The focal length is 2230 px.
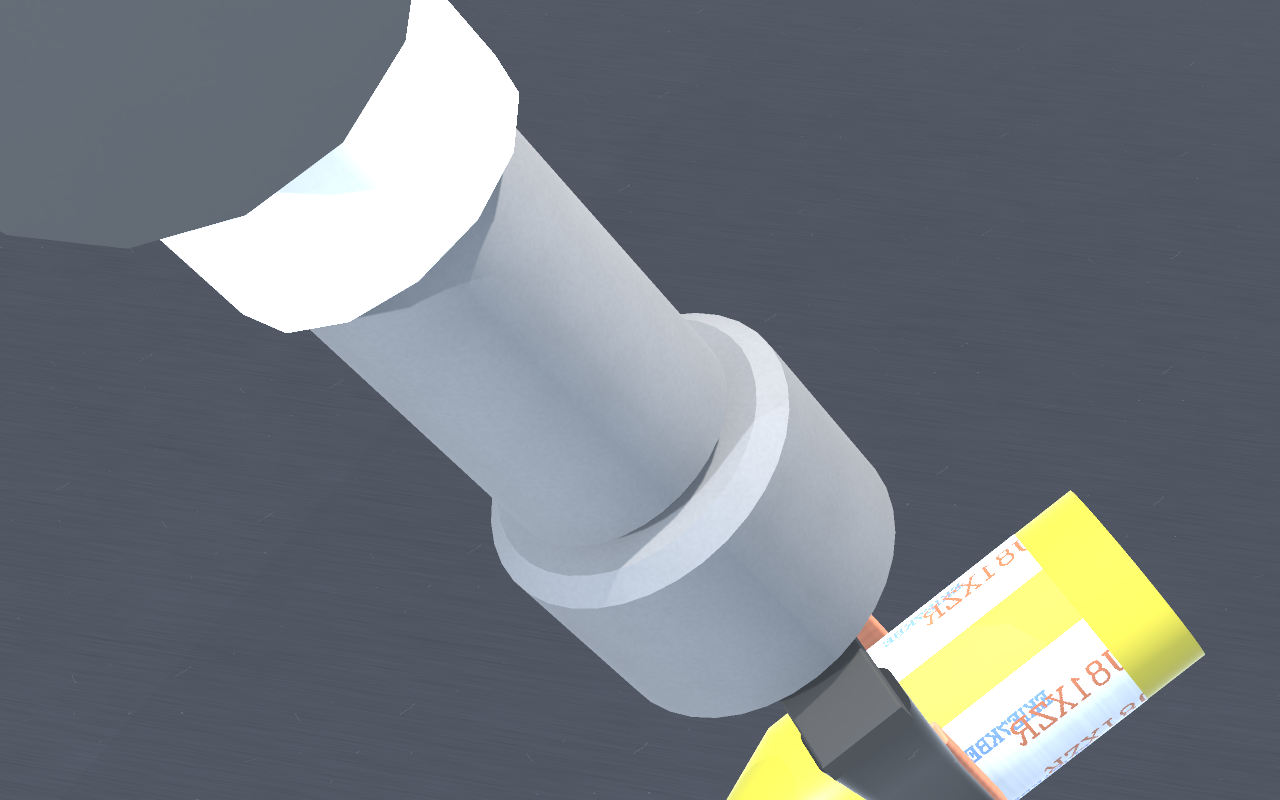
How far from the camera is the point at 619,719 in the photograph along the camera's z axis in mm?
1554

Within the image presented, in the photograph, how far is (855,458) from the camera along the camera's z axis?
1.335 feet

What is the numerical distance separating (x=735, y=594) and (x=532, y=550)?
3.7 cm

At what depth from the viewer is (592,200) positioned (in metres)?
2.052

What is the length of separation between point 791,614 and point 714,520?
2.7 centimetres

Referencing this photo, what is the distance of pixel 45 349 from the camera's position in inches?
74.12

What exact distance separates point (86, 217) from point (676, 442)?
11.9cm

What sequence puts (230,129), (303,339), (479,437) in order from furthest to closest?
(303,339)
(479,437)
(230,129)

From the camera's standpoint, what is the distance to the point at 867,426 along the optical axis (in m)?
1.799

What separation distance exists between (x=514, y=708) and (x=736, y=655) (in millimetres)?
1187

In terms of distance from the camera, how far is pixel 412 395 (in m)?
0.351

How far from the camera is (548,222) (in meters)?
0.344

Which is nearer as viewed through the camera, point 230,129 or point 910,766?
point 230,129

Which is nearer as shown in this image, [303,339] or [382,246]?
[382,246]

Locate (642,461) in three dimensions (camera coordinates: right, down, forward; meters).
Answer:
(0.000, 0.010, 0.368)

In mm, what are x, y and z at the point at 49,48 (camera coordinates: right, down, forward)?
(-71, -42, 269)

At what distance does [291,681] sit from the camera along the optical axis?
1583 mm

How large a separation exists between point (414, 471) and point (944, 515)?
1.363 feet

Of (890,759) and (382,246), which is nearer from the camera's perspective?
(382,246)

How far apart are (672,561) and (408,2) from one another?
0.400ft

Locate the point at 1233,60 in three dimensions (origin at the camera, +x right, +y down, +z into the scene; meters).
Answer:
(0.596, -0.341, 2.240)

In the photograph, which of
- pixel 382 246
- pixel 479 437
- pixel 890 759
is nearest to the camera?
pixel 382 246

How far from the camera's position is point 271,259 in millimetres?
318
